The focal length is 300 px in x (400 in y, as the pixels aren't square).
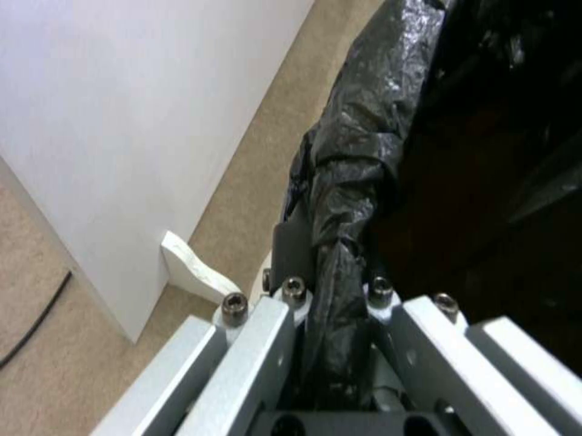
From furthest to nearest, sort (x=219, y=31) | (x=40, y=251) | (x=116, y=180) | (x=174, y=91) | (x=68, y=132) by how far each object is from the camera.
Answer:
(x=40, y=251) → (x=219, y=31) → (x=174, y=91) → (x=116, y=180) → (x=68, y=132)

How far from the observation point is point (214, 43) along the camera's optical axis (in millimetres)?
471

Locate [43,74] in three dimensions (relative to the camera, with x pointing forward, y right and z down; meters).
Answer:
(0.227, -0.191, -0.083)

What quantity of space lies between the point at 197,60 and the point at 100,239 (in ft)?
0.755

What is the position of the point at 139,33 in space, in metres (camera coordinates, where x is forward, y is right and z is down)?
(0.310, -0.160, -0.145)

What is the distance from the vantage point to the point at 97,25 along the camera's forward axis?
0.260m

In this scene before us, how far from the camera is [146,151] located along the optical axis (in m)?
0.377

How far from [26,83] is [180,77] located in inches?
8.03

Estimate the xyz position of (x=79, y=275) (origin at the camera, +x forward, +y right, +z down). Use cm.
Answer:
(33.6, -24.1, 5.0)

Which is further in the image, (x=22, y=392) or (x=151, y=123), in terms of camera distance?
(x=22, y=392)

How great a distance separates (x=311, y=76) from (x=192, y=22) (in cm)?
56.8

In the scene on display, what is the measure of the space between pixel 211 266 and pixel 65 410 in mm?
274

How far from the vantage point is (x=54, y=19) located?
224mm

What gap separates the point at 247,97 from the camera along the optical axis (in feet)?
2.241

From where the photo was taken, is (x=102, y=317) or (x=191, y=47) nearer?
(x=191, y=47)

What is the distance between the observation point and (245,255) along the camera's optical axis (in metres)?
0.608

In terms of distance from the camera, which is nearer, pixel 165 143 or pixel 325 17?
pixel 165 143

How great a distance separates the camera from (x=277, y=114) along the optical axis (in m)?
0.813

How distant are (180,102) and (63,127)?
7.24 inches

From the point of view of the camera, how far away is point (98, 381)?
47.0cm

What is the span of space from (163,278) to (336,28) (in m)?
0.893

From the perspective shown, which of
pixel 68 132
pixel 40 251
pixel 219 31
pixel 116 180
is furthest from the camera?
pixel 40 251

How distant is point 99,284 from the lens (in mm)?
358
